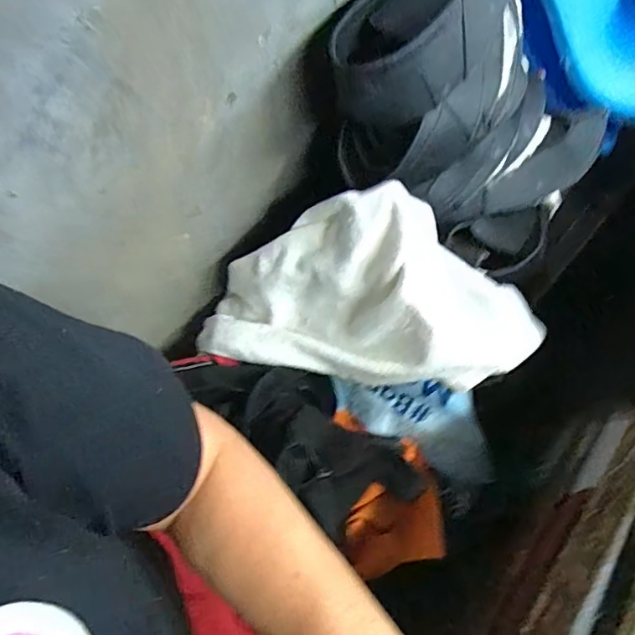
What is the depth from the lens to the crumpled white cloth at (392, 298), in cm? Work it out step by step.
Opposite edges: (227, 271), (547, 334)
True span parallel to the image plane ~ 37.0 cm
Apparent span = sqrt((547 - 227)**2 + (334 - 271)**2) = 326 px
Focal length ~ 520 px
Depth = focal length * true span / apparent span = 520 * 37.0 / 326 = 59.0 cm
